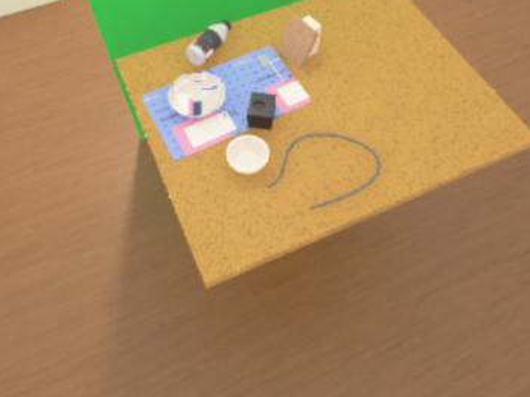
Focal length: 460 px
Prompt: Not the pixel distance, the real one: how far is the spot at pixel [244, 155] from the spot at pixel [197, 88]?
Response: 0.216 m

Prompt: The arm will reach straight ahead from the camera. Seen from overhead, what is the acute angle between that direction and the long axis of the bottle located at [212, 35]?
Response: 32 deg

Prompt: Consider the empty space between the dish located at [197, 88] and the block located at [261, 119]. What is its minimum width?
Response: 0.059 m

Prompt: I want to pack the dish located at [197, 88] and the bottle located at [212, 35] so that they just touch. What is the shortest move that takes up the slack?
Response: 0.036 m

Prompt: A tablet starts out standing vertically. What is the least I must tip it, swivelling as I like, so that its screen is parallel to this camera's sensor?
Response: 63 deg

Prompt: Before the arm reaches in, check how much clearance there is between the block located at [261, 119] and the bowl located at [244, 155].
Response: 0.045 m

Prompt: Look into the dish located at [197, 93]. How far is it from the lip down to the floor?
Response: 0.023 m

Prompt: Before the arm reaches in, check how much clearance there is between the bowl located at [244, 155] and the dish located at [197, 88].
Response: 0.093 m

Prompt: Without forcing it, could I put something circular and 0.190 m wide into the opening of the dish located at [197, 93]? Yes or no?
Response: no

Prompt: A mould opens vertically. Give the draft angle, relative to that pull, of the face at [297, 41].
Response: 23 deg

